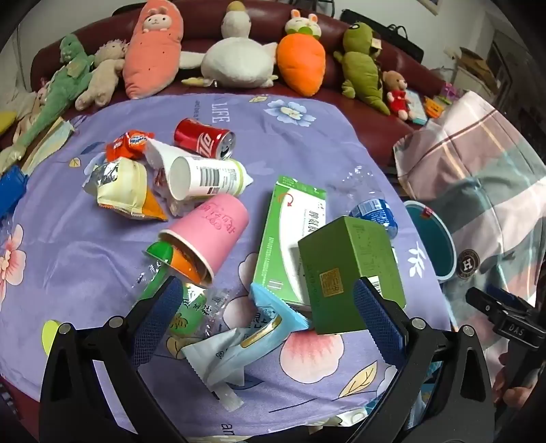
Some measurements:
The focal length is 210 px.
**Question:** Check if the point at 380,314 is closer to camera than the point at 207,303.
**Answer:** yes

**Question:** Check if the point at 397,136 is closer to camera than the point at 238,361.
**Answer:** no

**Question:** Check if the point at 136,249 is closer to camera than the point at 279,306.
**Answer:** no

